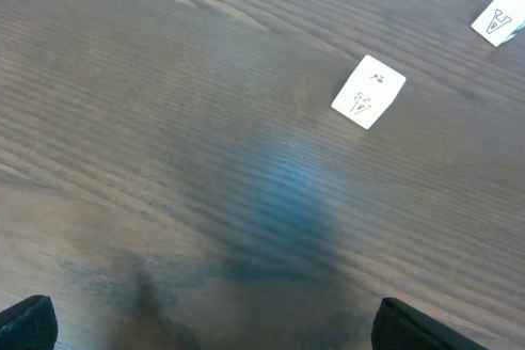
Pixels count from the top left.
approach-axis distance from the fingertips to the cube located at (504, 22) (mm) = 260
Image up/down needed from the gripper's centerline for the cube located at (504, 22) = up
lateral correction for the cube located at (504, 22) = right
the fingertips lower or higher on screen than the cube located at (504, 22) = lower
